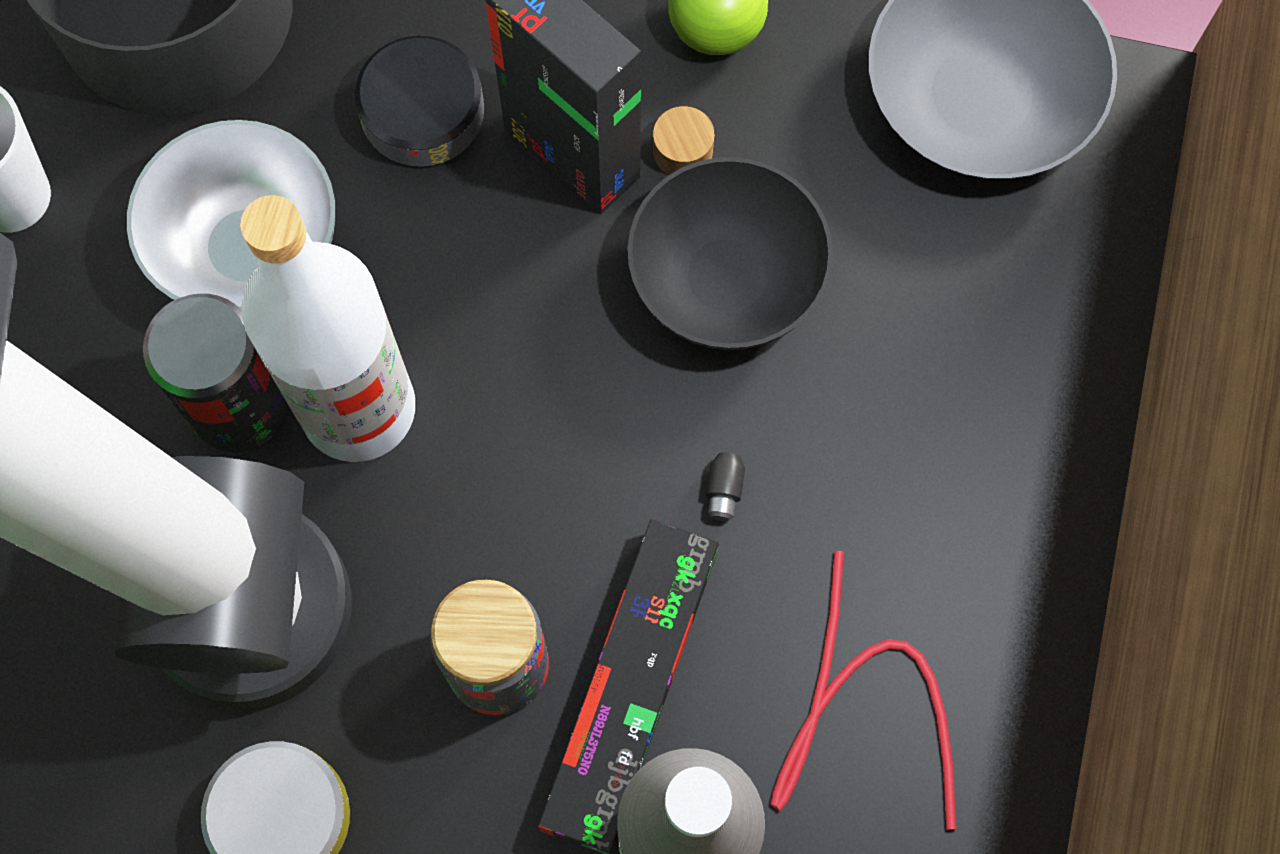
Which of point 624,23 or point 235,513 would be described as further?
point 624,23

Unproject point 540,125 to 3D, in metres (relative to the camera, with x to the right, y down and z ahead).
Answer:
(-0.065, -0.197, 1.204)

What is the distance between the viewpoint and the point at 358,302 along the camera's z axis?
3.324 feet

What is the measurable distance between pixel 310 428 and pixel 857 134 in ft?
1.396

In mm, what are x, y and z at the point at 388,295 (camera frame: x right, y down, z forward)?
(-168, -88, 1232)

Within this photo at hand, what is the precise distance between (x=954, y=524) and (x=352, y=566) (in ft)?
1.269

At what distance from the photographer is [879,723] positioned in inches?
45.23

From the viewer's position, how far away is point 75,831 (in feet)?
3.701

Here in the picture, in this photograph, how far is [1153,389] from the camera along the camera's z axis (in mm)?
1179

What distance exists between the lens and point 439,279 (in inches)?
48.62

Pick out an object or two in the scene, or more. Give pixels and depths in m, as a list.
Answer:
- jar (490,647): 1.044 m
- cylinder (682,138): 1.237 m

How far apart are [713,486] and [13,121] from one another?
0.511 m

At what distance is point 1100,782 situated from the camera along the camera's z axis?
107.9 cm

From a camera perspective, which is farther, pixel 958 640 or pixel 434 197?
pixel 434 197

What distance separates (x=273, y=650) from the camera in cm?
102.2

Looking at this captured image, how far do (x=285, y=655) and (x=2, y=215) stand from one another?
38.6cm

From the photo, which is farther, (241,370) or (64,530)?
(241,370)

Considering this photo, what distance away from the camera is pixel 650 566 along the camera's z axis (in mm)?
1139
